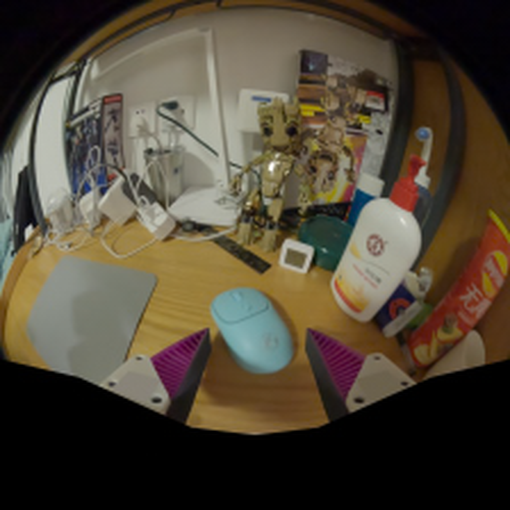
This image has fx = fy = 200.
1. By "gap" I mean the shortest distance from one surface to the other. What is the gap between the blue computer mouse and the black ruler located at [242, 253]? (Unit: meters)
0.062
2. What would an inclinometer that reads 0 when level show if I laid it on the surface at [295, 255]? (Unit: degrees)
84
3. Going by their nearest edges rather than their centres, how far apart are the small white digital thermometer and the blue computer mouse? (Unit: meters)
0.080
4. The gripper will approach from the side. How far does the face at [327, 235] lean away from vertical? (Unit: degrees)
89
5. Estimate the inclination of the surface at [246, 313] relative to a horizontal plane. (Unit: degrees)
8
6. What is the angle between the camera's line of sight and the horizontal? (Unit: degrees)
40
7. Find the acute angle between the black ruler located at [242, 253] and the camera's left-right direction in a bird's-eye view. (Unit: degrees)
42
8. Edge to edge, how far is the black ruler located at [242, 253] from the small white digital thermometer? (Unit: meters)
0.013
